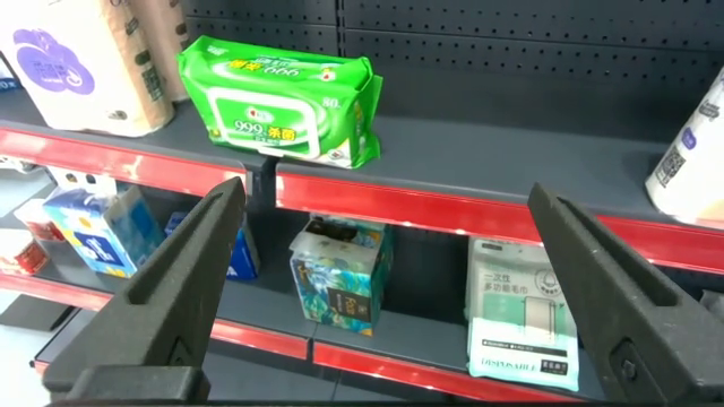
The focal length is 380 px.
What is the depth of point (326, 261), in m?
0.569
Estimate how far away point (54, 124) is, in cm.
46.5
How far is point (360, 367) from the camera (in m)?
0.667
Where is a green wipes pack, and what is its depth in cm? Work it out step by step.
Location: (283, 96)
Opposite edges: (187, 91), (373, 115)
Apparent size = √((373 − 187)² + (115 − 91)²) = 188 px
Real size ≈ 19.0 cm
Depth = focal length × real size / apparent size = 380 × 19.0 / 188 = 38.4 cm
